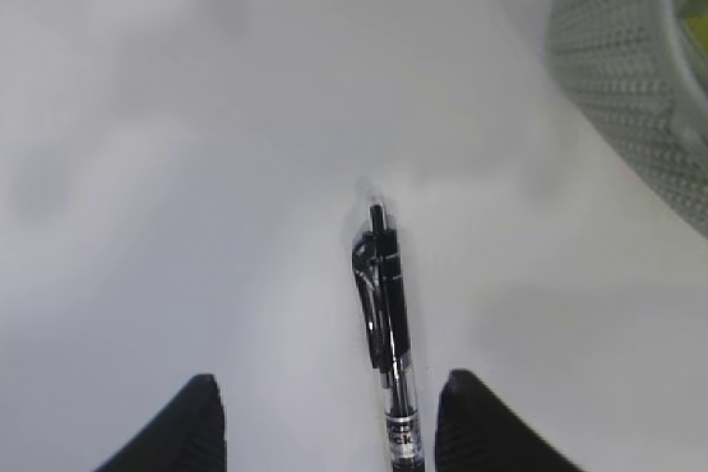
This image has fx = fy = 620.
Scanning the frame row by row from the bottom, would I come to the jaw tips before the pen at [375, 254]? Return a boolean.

True.

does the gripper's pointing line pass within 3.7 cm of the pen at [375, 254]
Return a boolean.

True

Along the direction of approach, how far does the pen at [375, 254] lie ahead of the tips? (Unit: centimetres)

8.6 cm.

